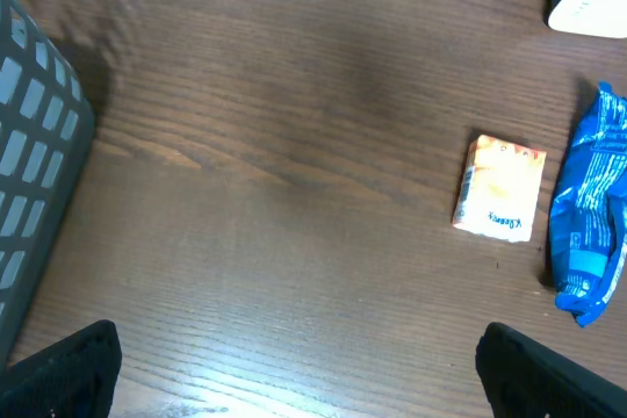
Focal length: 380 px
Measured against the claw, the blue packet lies right.
